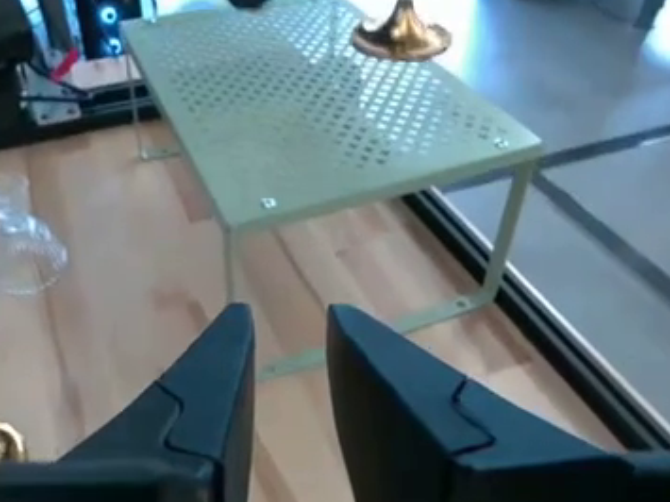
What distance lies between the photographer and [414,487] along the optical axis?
73 mm

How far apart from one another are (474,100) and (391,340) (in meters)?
0.415

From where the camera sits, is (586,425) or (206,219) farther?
(206,219)

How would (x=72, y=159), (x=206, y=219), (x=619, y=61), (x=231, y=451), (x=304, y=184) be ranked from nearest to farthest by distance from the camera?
(x=231, y=451) < (x=304, y=184) < (x=206, y=219) < (x=72, y=159) < (x=619, y=61)

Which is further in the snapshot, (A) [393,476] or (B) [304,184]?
(B) [304,184]

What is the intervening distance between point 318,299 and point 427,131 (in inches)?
6.57

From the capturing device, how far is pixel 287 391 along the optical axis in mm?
451

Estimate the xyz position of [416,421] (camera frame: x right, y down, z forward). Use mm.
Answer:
(9, 19, 70)

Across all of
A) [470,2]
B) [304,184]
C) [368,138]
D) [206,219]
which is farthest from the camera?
[470,2]

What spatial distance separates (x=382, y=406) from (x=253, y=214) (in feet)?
0.946

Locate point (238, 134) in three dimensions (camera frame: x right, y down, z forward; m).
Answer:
(-0.068, -0.081, 0.424)

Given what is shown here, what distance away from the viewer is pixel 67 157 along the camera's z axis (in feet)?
2.121

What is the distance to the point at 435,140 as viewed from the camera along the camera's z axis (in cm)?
43.3

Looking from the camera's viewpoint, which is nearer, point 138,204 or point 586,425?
point 586,425

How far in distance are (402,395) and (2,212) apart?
502mm

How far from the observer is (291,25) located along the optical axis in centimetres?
56.6

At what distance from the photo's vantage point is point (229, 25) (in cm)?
56.1

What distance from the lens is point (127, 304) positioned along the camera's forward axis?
1.627 feet

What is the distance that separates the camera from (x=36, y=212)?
57.4 centimetres

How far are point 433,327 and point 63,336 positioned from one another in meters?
0.296

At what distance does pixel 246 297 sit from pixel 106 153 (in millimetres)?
270

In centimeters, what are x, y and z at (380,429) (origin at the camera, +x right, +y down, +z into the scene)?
(0.6, 2.3, 8.2)

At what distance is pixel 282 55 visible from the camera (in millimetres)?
519
